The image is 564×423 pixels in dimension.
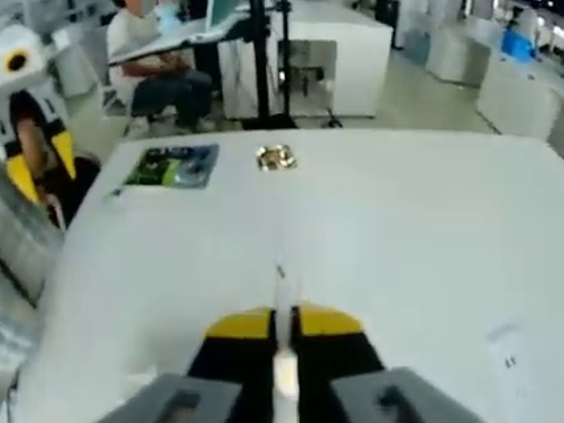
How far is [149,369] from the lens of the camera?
0.738 ft

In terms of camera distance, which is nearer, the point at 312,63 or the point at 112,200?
the point at 112,200

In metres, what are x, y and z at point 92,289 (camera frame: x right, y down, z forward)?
(-0.239, 0.105, 0.282)

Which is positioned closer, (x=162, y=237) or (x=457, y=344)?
(x=457, y=344)

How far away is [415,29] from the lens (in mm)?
2916

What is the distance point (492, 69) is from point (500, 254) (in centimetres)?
254.1

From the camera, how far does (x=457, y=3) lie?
2.111 metres

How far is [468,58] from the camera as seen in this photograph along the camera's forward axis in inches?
91.87

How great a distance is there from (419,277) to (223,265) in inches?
9.24

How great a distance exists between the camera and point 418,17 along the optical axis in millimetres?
2906

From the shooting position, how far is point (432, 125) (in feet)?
6.221

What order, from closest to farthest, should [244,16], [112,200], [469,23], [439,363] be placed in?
[439,363], [112,200], [244,16], [469,23]

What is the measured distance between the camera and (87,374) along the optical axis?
0.678 feet

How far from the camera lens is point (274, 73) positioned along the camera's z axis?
173.9 centimetres

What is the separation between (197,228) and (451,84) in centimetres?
342.0

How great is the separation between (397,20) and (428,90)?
1657mm

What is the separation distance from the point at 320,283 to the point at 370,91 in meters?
1.845

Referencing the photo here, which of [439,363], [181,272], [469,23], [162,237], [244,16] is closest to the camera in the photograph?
[439,363]

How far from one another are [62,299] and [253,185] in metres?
0.330

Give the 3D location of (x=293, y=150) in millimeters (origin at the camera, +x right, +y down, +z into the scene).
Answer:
(19, -105, 472)

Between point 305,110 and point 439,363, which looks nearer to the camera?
point 439,363

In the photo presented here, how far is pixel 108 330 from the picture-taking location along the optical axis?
249 millimetres

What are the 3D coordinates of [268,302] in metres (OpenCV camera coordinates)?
(-0.015, 0.098, 0.286)
